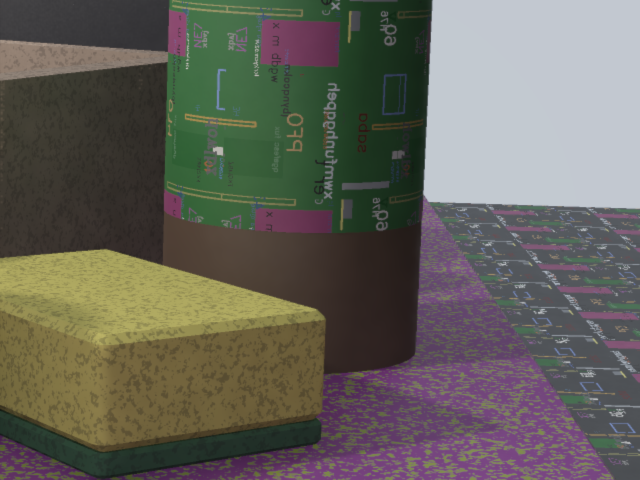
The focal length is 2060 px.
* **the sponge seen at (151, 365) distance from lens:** 46.5 cm
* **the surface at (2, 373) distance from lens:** 49.2 cm
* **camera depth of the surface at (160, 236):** 70.6 cm
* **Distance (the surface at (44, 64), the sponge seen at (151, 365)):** 30.7 cm
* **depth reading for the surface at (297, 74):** 56.1 cm
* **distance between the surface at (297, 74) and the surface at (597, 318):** 327.5 cm
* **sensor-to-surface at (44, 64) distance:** 75.1 cm
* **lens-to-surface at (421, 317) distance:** 66.1 cm
